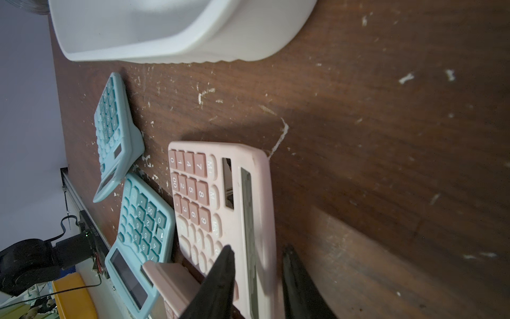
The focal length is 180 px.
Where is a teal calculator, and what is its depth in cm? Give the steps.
Pixel: (121, 147)
Edge pixels: (118, 183), (120, 75)
Size in pixels = √((120 − 118)² + (183 − 75)²) = 108 px
Actual size ≈ 13.5 cm
Depth = focal length × actual size / size in pixels = 180 × 13.5 / 108 = 22.5 cm
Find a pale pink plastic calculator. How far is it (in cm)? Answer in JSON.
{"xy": [220, 174], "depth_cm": 12.2}
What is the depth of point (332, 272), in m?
0.116
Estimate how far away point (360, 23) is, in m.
0.088
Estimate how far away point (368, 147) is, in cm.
9.5
